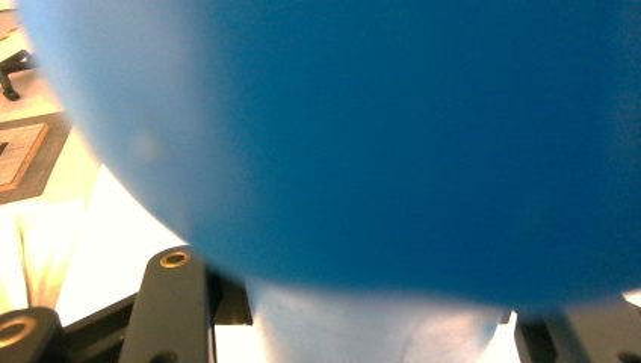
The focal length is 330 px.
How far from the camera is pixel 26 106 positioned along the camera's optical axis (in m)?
1.215

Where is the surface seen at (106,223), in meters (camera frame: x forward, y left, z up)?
(0.202, 0.132, -0.026)

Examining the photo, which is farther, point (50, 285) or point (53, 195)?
point (53, 195)

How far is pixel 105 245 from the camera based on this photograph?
7.44 inches

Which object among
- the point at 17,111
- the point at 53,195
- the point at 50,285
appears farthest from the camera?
the point at 17,111

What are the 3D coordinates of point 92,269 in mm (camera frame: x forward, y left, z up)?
(178, 124, -48)

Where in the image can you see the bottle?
(393,136)

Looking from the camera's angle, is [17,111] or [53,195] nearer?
[53,195]

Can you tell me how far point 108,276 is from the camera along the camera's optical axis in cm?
17.4

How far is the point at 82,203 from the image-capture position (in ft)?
1.223

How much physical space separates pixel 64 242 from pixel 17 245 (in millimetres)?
35

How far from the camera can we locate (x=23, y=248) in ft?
1.045

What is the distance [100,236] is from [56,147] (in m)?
1.081

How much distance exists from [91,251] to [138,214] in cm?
3.2

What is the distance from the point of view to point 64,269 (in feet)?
1.070

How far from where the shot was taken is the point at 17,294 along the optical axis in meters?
0.289

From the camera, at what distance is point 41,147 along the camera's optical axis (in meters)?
1.020

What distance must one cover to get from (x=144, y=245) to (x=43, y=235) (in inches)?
9.23
